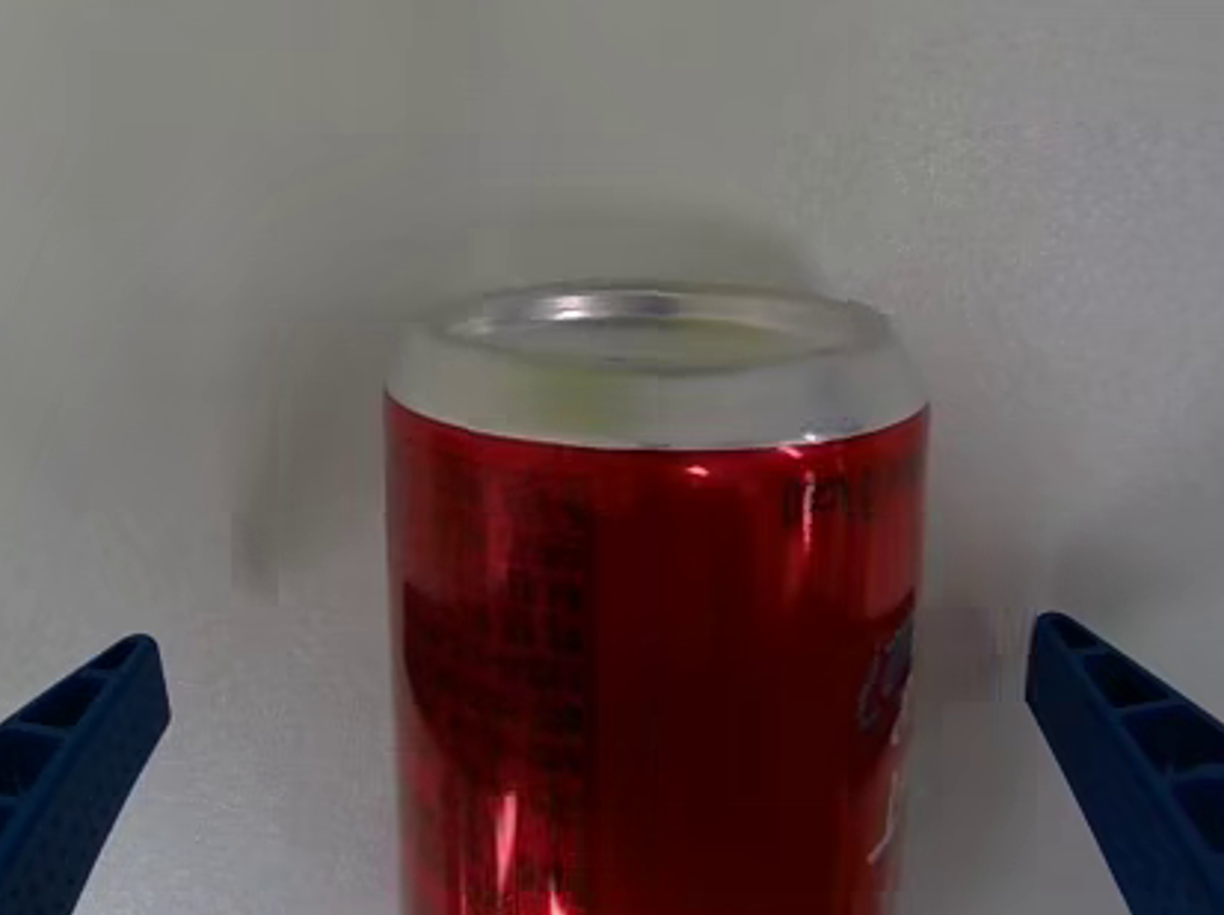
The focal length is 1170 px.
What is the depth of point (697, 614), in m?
0.094
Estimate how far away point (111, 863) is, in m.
0.156
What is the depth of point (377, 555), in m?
0.146
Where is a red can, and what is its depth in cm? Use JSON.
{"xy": [656, 771], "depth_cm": 9.7}
